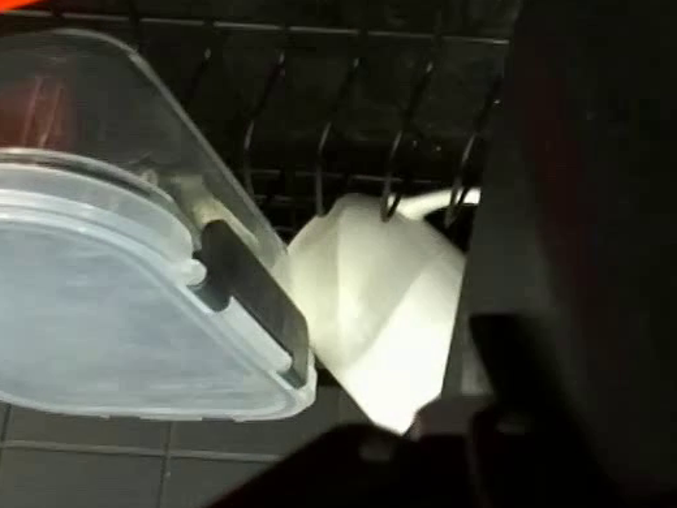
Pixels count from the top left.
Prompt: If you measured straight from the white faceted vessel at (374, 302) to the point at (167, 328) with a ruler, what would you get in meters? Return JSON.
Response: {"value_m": 0.126}

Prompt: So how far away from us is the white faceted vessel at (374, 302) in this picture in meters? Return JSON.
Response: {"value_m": 0.410}

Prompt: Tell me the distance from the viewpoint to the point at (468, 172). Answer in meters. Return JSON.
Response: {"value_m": 0.416}

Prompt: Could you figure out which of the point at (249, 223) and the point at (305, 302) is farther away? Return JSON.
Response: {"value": "point at (305, 302)"}

